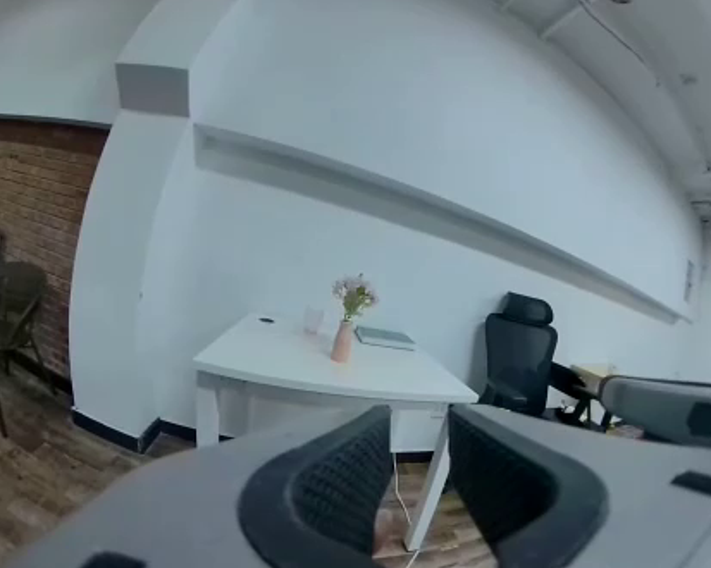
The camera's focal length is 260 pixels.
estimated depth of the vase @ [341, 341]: 832 millimeters
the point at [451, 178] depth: 1125 millimeters
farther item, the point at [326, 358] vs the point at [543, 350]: the point at [543, 350]
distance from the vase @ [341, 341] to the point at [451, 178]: 904 millimeters
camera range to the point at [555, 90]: 1186 millimeters
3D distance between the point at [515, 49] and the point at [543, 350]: 2009 millimeters
